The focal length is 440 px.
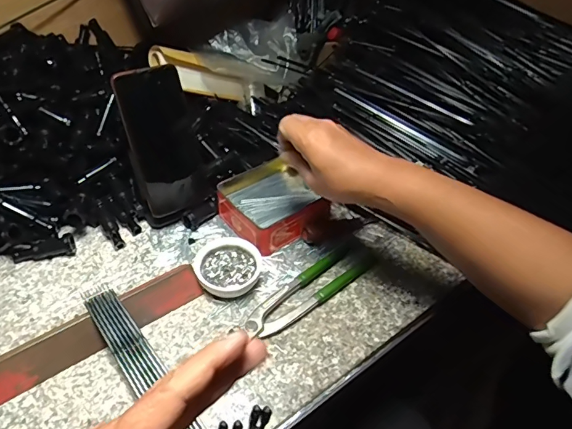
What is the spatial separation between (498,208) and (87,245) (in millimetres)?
446

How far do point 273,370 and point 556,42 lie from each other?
0.559 meters

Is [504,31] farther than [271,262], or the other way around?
[504,31]

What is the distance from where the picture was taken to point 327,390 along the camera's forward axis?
41.4 centimetres

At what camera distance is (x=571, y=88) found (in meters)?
0.570

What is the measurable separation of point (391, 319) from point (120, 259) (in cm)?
31.8

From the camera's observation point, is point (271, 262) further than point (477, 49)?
No

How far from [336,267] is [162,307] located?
0.669 feet

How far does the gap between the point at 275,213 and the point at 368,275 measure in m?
0.136

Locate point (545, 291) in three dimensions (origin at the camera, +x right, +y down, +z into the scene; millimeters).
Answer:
(209, 63, 360)

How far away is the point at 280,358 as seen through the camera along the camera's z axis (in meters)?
0.430

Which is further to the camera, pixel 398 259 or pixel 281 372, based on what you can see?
pixel 398 259

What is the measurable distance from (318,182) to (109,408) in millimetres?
284

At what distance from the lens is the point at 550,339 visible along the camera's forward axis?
1.150 feet

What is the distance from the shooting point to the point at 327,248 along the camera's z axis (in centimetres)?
53.8

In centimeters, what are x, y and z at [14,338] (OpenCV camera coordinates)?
(-27.4, 12.5, 43.0)

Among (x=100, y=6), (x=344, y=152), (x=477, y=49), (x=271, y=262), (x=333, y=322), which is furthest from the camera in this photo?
(x=100, y=6)

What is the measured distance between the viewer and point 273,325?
1.497 ft

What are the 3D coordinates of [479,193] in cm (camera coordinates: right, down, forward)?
(16.6, -1.7, 38.6)

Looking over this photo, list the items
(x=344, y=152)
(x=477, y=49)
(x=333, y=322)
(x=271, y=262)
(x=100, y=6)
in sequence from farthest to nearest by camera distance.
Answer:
(x=100, y=6) → (x=477, y=49) → (x=271, y=262) → (x=333, y=322) → (x=344, y=152)

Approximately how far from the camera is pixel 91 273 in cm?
49.4

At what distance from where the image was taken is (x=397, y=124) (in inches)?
23.83

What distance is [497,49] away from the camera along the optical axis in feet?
1.946
